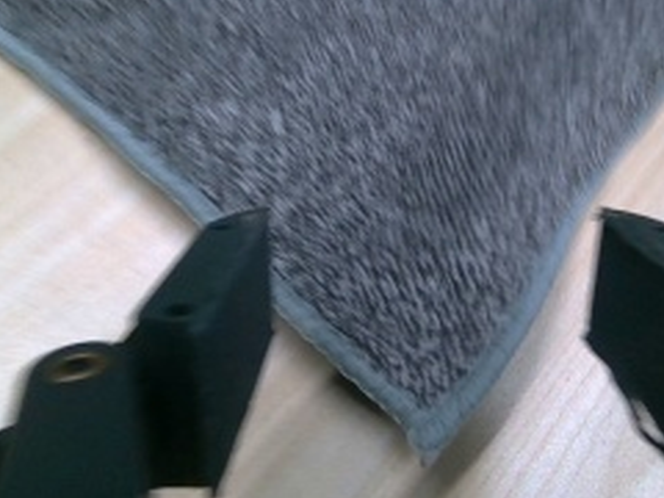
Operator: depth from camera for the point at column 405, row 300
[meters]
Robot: Depth: 0.137 meters.
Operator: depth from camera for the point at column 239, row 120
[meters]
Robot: Depth: 0.156 meters.
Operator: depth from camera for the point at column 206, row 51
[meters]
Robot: Depth: 0.167 meters.
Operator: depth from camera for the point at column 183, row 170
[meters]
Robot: Depth: 0.148 meters.
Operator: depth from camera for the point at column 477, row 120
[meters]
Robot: Depth: 0.160 meters.
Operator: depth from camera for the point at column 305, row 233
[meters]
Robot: Depth: 0.142 meters.
